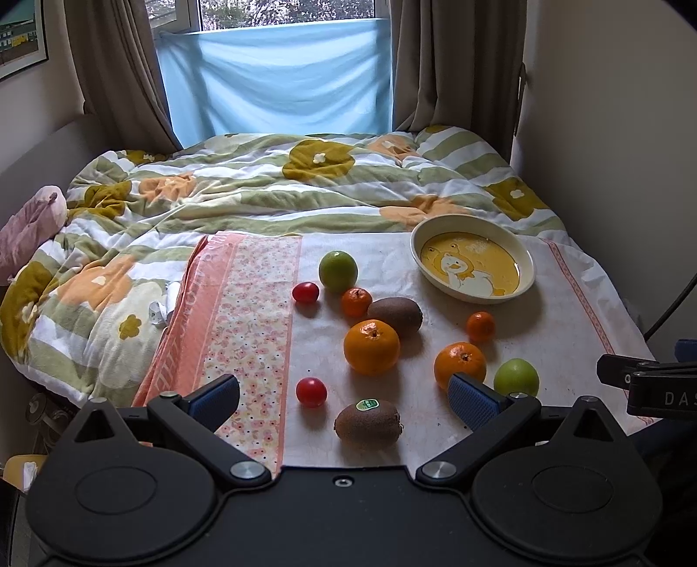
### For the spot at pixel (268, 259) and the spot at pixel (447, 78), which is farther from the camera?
The spot at pixel (447, 78).

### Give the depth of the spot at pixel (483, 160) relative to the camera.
42.0 in.

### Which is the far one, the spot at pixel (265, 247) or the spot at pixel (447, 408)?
The spot at pixel (265, 247).

